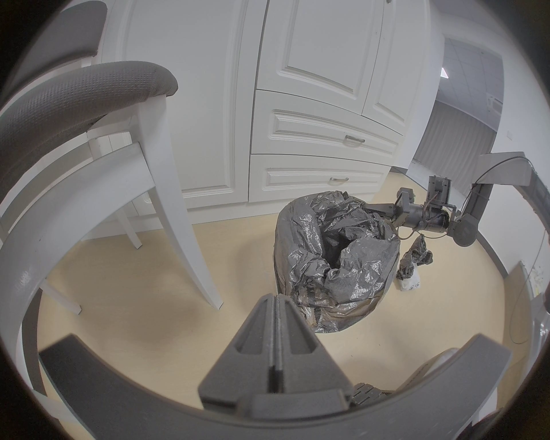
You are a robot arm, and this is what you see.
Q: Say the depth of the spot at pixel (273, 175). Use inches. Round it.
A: I'd estimate 20 inches.
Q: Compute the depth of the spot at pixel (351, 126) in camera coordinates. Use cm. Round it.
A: 45 centimetres from the camera.
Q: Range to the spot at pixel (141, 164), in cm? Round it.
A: I'd say 8 centimetres.
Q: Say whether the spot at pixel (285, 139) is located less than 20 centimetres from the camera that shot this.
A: no
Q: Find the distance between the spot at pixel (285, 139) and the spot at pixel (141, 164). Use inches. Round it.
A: I'd say 17 inches.
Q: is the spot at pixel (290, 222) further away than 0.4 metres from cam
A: no
